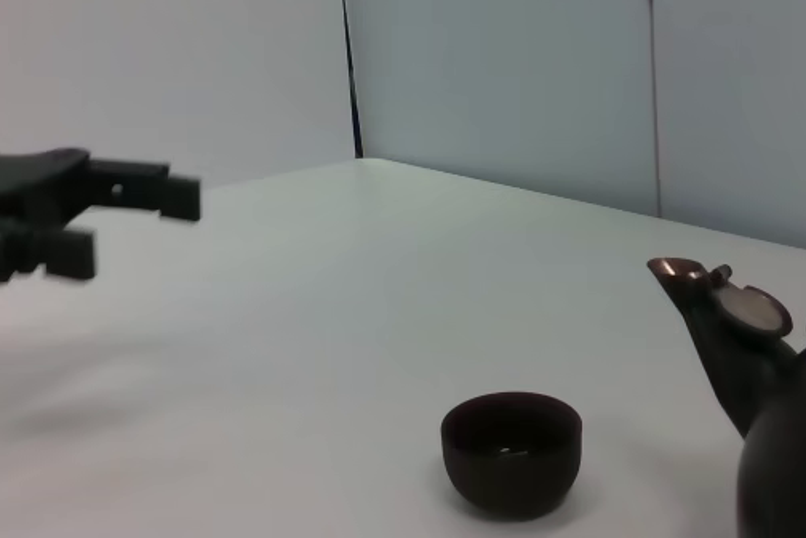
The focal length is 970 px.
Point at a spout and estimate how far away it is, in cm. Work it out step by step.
Location: (739, 325)
Edges: (696, 348), (779, 305)
Apparent size = √((779 - 696)² + (348 - 305)²) = 93 px
Physical size ≈ 2.9 cm
Distance = focal length · physical size / apparent size = 970 · 2.9 / 93 = 30.2 cm
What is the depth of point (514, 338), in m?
0.51
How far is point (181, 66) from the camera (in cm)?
88.5
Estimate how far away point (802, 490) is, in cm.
23.9
